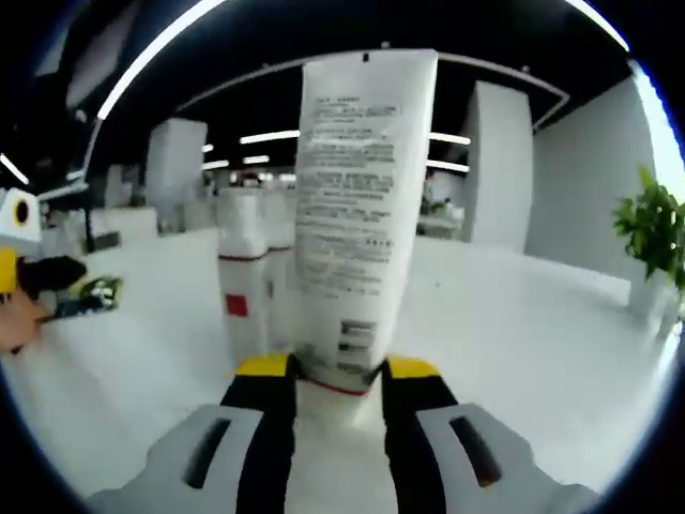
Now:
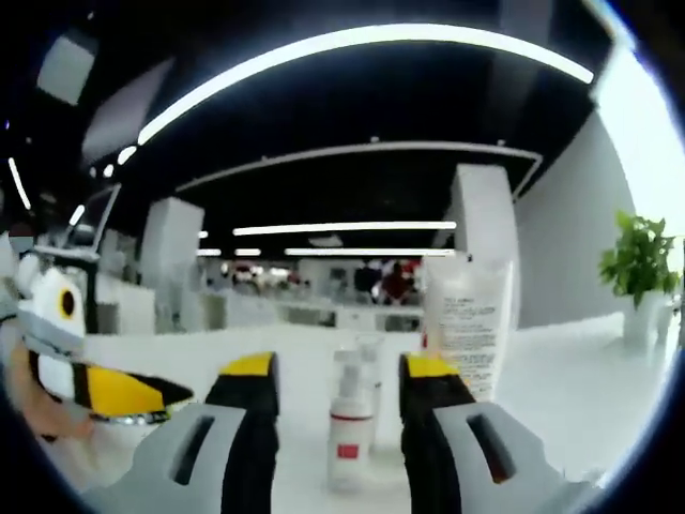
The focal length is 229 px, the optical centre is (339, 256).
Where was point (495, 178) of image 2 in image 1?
[515, 103]
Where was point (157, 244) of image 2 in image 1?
[161, 166]
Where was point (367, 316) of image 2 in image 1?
hidden
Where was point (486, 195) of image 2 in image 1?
[505, 117]
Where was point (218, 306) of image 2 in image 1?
hidden
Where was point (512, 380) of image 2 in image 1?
[501, 306]
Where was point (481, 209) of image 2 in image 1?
[498, 129]
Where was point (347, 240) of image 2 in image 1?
hidden
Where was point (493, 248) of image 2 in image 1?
[507, 171]
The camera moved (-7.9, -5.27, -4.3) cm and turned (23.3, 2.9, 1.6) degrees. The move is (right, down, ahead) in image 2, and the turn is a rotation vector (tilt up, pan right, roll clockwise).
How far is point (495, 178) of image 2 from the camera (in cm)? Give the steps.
Same point in image 1: (515, 103)
Lens distortion: too large to triangulate
Depth ~ 231.9 cm
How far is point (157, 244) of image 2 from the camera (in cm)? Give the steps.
Same point in image 1: (161, 166)
Lens distortion: too large to triangulate
Depth ~ 326.3 cm
